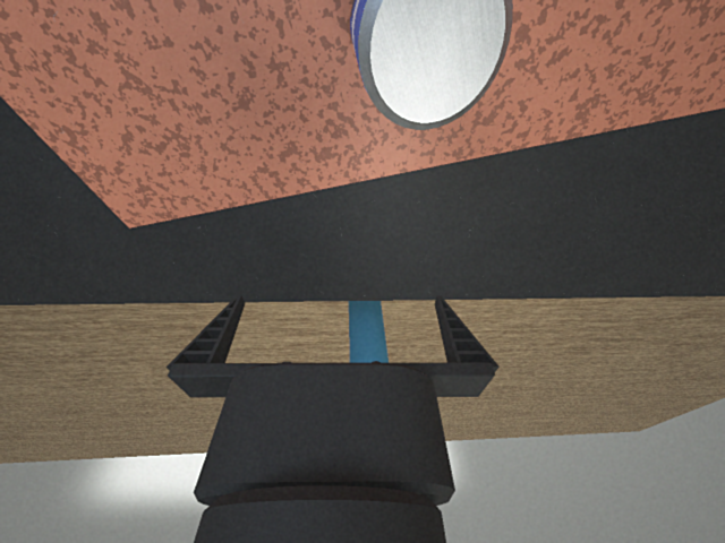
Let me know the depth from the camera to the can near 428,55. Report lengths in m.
around 0.094 m
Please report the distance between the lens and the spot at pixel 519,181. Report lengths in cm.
around 27.9 cm
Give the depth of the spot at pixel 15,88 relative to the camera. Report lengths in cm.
around 20.2 cm
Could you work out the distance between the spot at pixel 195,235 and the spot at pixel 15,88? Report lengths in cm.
around 15.6 cm
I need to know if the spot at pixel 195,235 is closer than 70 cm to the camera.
yes
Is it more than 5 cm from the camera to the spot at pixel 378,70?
yes
